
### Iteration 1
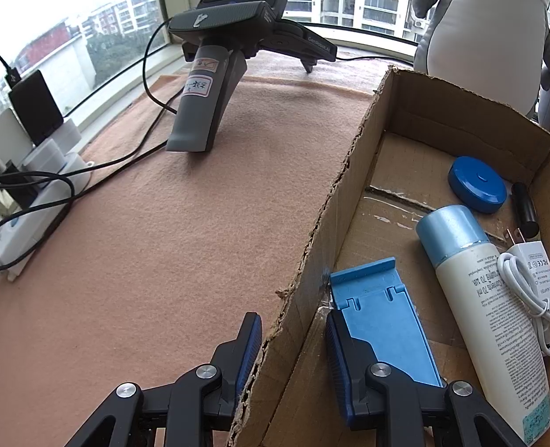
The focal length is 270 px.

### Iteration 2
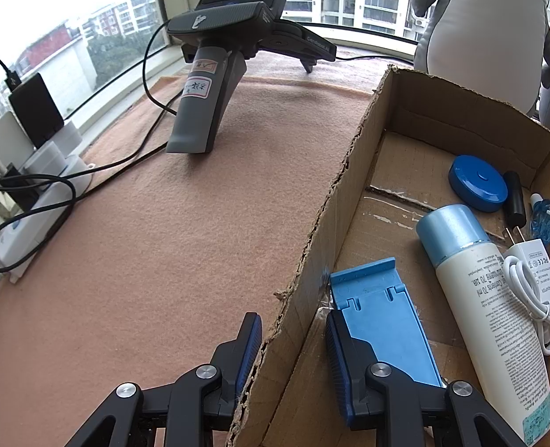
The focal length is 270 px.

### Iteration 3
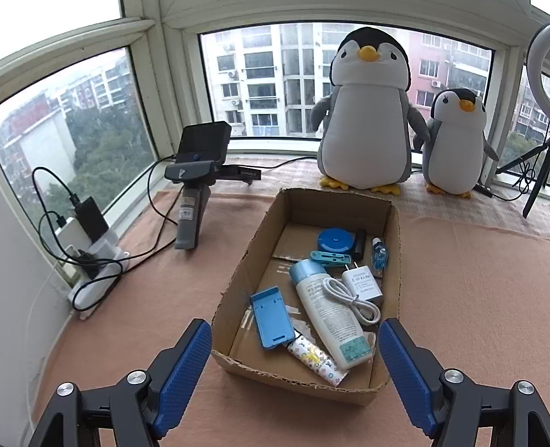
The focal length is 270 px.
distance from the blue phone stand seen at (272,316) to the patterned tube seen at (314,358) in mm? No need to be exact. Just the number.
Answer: 67
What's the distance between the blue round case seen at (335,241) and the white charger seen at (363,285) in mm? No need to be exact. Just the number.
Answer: 83
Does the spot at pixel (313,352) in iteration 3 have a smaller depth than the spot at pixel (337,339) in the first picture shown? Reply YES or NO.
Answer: NO
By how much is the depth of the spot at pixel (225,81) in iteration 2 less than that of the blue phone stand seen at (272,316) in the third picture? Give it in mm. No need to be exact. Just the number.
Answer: 88
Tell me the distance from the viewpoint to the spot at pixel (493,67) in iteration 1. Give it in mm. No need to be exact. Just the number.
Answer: 186
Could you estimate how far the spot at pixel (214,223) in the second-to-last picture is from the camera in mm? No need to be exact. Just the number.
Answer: 169
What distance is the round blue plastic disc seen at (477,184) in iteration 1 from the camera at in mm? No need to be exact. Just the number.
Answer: 148
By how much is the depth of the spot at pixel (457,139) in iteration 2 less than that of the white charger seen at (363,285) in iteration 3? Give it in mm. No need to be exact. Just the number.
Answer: 114
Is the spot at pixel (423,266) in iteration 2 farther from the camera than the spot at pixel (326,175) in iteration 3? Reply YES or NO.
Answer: NO
